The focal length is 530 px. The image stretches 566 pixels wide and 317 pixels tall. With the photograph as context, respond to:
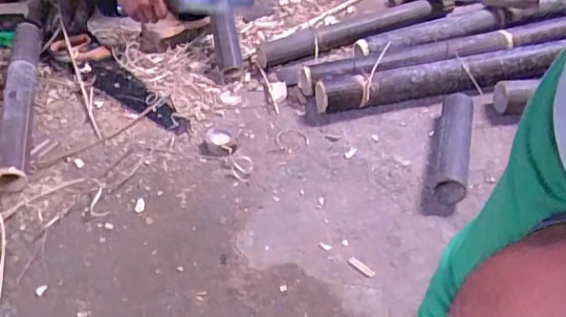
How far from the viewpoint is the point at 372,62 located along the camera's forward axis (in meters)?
1.17

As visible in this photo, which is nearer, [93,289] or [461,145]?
[93,289]

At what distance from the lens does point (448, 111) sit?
104.8cm

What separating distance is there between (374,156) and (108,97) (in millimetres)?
584

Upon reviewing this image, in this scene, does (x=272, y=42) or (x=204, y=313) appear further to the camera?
(x=272, y=42)

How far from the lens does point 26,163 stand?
998 mm

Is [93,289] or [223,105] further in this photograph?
[223,105]

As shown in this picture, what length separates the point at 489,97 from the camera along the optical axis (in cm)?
114.1

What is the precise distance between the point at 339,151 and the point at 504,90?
0.37 metres

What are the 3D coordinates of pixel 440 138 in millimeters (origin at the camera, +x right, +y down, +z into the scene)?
(298, -37, 1012)

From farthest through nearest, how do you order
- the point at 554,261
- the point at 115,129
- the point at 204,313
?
the point at 115,129, the point at 204,313, the point at 554,261

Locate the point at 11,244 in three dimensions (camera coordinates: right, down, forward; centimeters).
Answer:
(-45.2, 14.4, 89.2)

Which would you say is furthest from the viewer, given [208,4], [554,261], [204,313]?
[208,4]

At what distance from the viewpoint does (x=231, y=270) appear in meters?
0.85

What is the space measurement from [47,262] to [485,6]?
3.614 feet

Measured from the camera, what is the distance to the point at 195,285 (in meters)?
0.83

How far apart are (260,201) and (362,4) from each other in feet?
2.61

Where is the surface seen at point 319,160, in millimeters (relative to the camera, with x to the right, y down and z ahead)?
(71, 5, 1030)

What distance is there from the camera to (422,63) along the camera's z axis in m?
1.14

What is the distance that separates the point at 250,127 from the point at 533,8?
0.75 metres

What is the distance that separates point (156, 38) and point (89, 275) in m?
0.73

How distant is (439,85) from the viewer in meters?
1.14

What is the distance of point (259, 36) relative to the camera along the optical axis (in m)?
1.36
